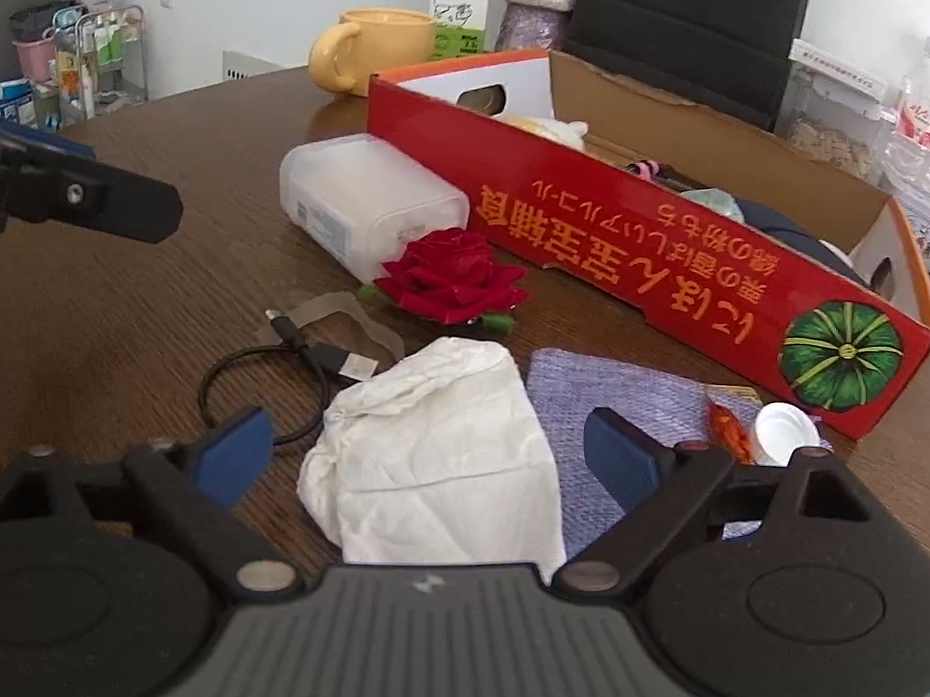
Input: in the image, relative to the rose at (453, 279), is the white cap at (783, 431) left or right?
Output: right
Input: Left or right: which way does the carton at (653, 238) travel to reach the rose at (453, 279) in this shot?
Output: left
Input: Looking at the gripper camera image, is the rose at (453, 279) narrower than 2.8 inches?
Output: yes
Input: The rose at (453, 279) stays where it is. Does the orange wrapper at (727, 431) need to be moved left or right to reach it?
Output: left
